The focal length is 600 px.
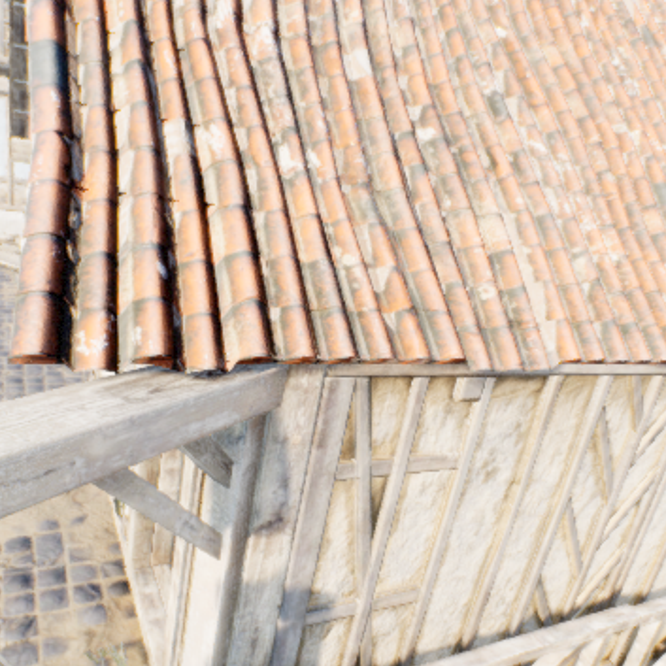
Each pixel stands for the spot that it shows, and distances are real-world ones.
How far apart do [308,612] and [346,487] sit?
28.7 inches

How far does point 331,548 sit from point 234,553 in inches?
20.6

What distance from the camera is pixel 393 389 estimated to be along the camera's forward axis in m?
2.78

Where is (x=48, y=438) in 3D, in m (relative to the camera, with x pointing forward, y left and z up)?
(1.59, 0.76, -0.29)

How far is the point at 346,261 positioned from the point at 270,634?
189 centimetres

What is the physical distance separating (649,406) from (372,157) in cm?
228

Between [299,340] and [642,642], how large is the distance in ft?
12.4

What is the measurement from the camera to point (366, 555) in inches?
120

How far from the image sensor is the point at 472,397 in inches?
116

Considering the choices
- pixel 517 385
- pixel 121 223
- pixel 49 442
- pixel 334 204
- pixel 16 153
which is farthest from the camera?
pixel 16 153

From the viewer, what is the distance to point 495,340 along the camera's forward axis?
9.54 feet

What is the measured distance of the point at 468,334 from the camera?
111 inches

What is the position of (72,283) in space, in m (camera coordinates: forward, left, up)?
(2.09, 0.89, 0.16)

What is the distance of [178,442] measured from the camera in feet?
6.68

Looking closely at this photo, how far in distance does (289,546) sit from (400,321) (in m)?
1.18

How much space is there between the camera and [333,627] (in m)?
3.17

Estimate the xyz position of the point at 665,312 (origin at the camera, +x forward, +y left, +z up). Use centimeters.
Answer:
(355, -195, 11)

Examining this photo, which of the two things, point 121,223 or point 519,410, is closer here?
point 121,223

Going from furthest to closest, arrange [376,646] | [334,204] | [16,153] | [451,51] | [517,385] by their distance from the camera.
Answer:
[16,153] → [451,51] → [376,646] → [517,385] → [334,204]

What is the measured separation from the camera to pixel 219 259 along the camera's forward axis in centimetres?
240

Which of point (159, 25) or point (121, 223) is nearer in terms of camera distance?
point (121, 223)

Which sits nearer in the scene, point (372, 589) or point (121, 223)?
point (121, 223)

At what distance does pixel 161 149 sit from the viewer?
8.17ft
